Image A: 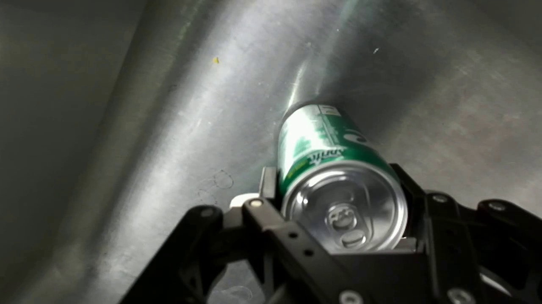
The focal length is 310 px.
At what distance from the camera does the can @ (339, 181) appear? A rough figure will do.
13 centimetres.

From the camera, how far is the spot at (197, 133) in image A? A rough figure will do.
23 centimetres.

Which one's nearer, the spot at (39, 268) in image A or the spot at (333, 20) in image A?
The spot at (333, 20) in image A.

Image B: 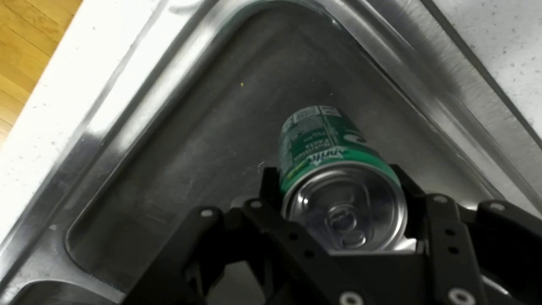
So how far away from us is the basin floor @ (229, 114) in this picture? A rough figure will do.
38 centimetres.

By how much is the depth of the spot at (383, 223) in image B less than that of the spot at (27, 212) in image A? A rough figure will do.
5 centimetres.

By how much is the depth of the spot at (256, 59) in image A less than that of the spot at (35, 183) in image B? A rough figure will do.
7 centimetres.

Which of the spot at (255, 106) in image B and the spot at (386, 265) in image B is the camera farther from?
The spot at (255, 106) in image B.

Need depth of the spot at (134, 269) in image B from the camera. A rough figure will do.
37 centimetres.

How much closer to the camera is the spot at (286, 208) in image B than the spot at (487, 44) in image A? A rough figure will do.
6 centimetres.

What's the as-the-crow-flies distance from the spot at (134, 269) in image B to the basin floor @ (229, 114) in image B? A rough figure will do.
22 centimetres.

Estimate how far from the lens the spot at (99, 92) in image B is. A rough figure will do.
23 centimetres.

